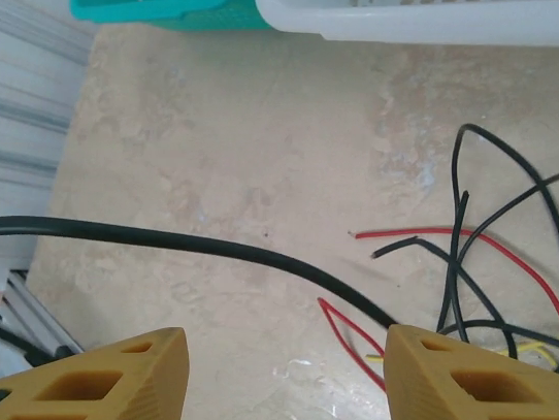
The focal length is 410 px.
What is the distance between the camera and point (x=327, y=196)?
A: 0.321 m
B: 0.229 m
A: 0.321 m
What is the distance between the camera and point (x=508, y=73)?
A: 0.251 m
B: 0.121 m
A: 0.251 m
What is the distance between the camera and point (x=178, y=319)?
A: 0.407 m
B: 0.785 m
C: 1.512 m
D: 2.915 m
A: 0.407 m
